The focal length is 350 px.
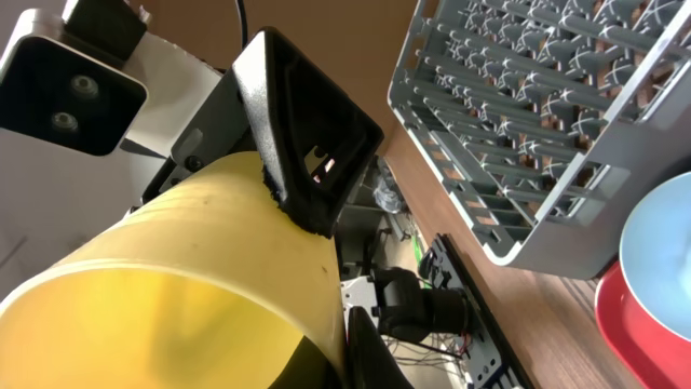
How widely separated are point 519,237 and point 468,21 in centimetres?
38.4

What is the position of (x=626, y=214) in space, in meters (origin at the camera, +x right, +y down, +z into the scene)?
(0.251, 0.018, 0.305)

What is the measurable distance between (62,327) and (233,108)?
9.6 cm

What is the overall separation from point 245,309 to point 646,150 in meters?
0.32

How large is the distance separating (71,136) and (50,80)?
2.5cm

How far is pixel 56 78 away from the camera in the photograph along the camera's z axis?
0.13 meters

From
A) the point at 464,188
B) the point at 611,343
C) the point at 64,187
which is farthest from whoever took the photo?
the point at 64,187

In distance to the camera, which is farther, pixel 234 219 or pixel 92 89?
pixel 92 89

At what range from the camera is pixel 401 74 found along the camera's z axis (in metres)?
0.68

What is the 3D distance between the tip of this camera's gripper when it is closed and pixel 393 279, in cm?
38.7

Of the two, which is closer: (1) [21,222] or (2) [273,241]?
(2) [273,241]

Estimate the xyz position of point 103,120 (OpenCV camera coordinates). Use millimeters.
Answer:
(-102, -31, 148)

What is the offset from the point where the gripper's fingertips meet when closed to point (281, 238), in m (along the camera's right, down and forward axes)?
(-0.013, -0.025, -0.019)

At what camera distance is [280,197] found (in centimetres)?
9.0

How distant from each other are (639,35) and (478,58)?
27.3 cm

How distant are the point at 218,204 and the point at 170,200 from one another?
0.01 meters

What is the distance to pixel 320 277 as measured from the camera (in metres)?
0.08

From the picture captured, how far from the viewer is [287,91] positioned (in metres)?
0.11

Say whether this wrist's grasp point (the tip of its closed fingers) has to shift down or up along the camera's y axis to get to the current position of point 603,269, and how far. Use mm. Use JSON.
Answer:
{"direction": "down", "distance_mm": 41}

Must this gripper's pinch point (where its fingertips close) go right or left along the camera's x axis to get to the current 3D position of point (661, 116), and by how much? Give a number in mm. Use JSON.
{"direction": "right", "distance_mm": 235}

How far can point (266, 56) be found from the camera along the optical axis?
11.5cm

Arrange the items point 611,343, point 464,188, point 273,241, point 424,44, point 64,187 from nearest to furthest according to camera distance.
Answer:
point 273,241, point 611,343, point 464,188, point 424,44, point 64,187

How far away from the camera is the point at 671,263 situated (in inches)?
10.92

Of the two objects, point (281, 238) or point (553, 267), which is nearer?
point (281, 238)

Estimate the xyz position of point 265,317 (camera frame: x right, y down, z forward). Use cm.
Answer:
(-2.6, 4.1, 11.7)

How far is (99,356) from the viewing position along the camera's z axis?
0.09 metres

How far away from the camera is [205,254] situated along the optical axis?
0.199 feet
